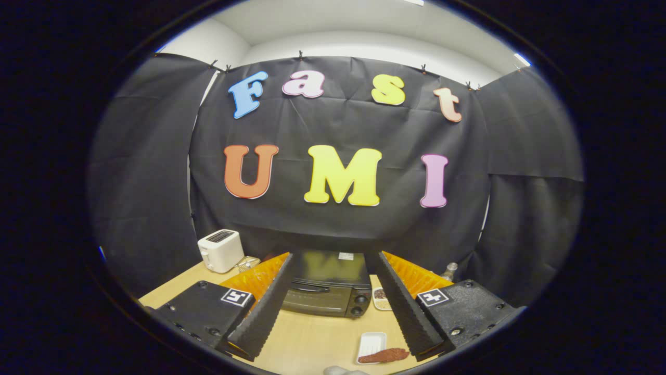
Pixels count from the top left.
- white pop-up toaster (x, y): (x=220, y=250)
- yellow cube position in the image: Not visible.
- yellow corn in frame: 0.
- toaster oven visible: 1.
